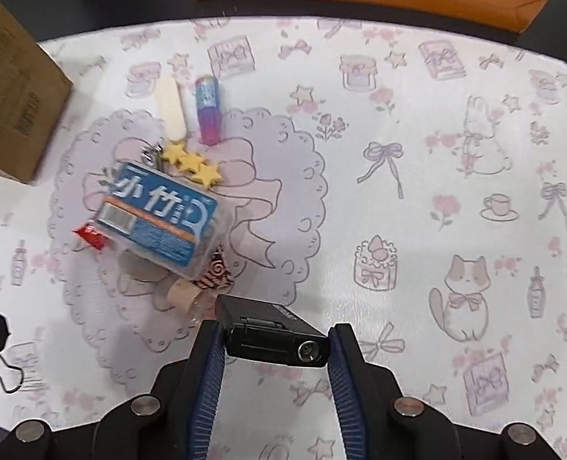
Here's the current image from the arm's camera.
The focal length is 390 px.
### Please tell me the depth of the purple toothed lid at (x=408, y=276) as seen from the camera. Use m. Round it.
The camera can't see the purple toothed lid from here.

### Point to a blue pack, then give the depth in m.
(x=158, y=220), 0.24 meters

### Find the distance between point (x=226, y=384) and the camera. Use m. Round it.
0.26 meters

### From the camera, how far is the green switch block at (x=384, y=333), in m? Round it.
I can't answer that: there isn't a green switch block in the photo.

